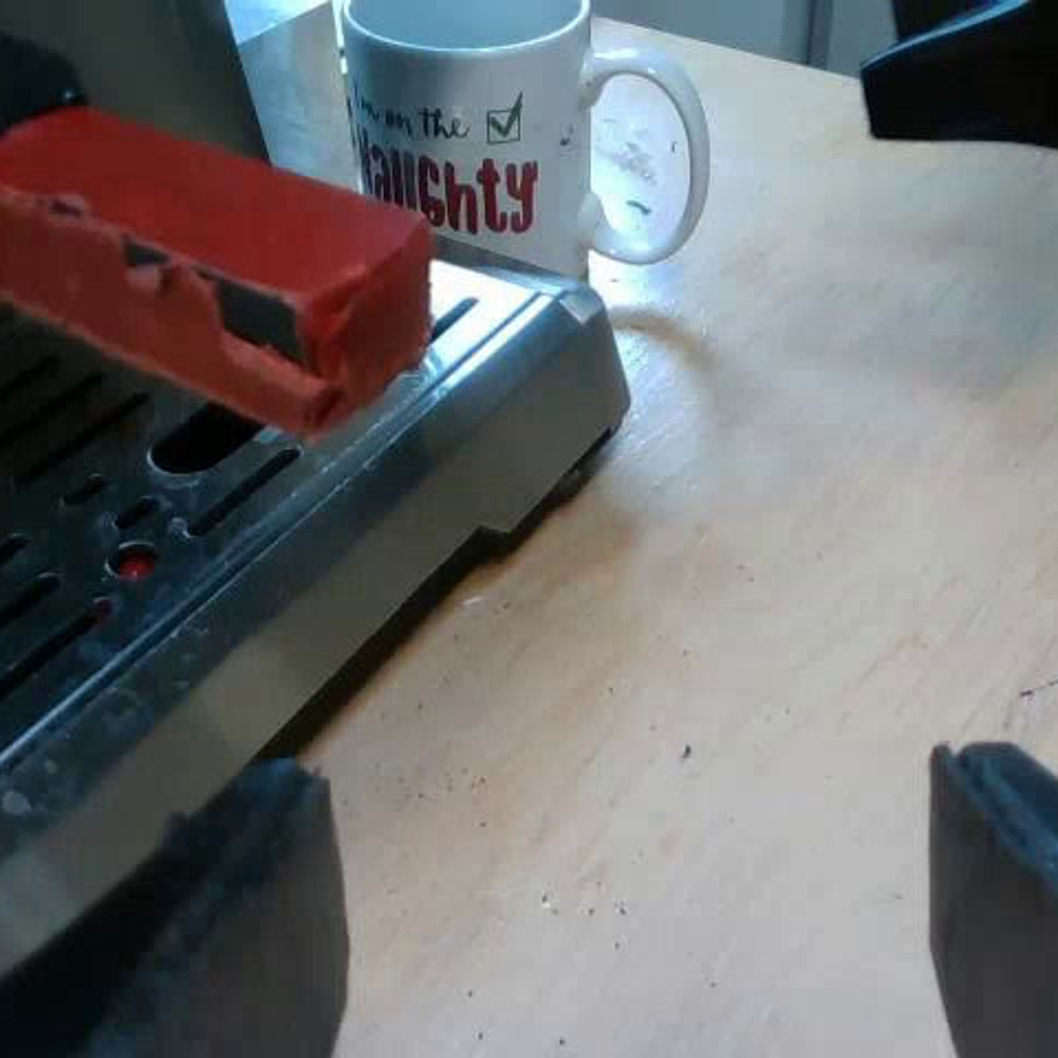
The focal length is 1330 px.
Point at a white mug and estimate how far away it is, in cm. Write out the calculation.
Position in the image: (472, 93)
Opposite edges: (353, 138), (708, 138)
Size in the image = 708 − 353 = 355 px
Actual size ≈ 11.8 cm
Distance = focal length × actual size ÷ size in the image = 1330 × 11.8 ÷ 355 = 44.2 cm
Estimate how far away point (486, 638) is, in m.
0.358
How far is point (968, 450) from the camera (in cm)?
41.9
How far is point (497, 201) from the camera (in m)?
0.441
